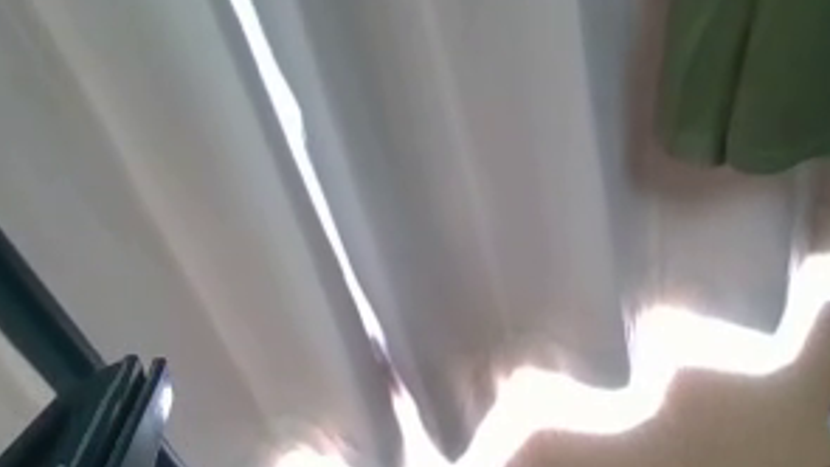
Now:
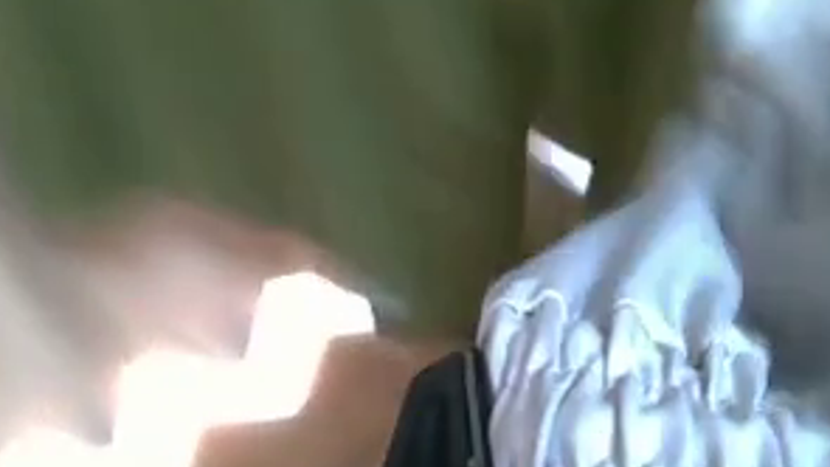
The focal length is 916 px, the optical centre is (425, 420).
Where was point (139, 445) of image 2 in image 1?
[637, 386]
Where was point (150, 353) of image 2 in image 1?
[679, 297]
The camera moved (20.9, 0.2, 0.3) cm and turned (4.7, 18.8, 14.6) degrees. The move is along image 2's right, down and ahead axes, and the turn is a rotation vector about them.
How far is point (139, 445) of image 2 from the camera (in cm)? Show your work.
Same point in image 1: (637, 386)
Lens distortion: small
Corrected for the turn = (637, 386) rotated by (-4.7, -18.8, -14.6) degrees = (330, 448)
Disparity in x = 330 − 139 = 191 px
Pixels from centre = 330 − 425 = -95 px
Depth = (focal length × move right − pixels from centre × move ahead) ÷ disparity = (916 × 20.9 − (-95) × 0.3) ÷ 191 = (19144.4 − (-28.5)) ÷ 191 = 19172.9 ÷ 191 = 100.4 cm
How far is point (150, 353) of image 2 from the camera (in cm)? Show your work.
Same point in image 1: (679, 297)
Lens distortion: small
Corrected for the turn = (679, 297) rotated by (-4.7, -18.8, -14.6) degrees = (346, 355)
Disparity in x = 346 − 150 = 196 px
Pixels from centre = 346 − 425 = -79 px
Depth = (focal length × move right − pixels from centre × move ahead) ÷ disparity = (916 × 20.9 − (-79) × 0.3) ÷ 196 = (19144.4 − (-23.7)) ÷ 196 = 19168.1 ÷ 196 = 97.8 cm
